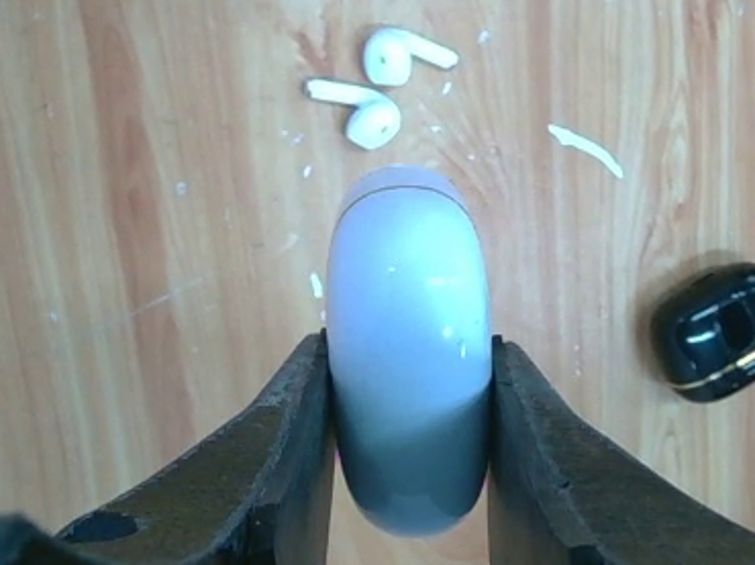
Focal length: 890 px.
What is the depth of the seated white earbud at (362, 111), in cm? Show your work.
True size ≈ 2.7 cm
Opposite edges: (330, 79), (391, 140)
Size in the image = √((391 - 330)² + (140 - 79)²) = 86 px
Distance = focal length · true size / size in the image = 890 · 2.7 / 86 = 27.9 cm
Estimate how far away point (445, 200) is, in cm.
12.2
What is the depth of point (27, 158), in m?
0.267
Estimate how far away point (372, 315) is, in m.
0.114
